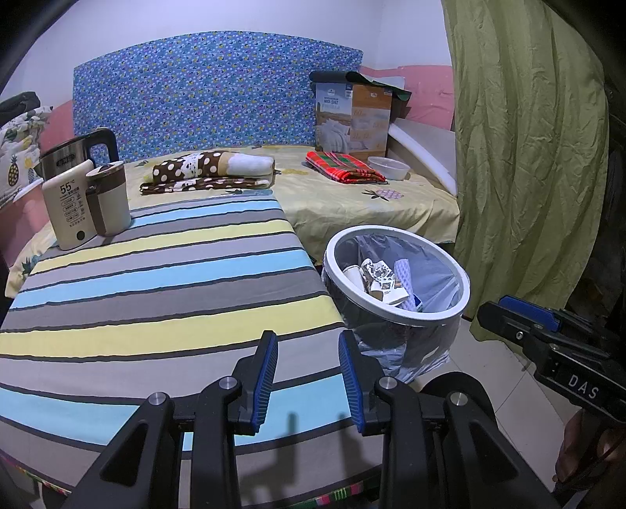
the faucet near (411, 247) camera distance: No faucet in view.
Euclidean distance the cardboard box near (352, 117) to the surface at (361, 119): 6.5cm.
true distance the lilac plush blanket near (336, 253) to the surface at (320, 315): Not in this picture.
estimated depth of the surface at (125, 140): 94.8cm.
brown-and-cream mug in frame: Yes.
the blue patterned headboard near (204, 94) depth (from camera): 101.1cm.
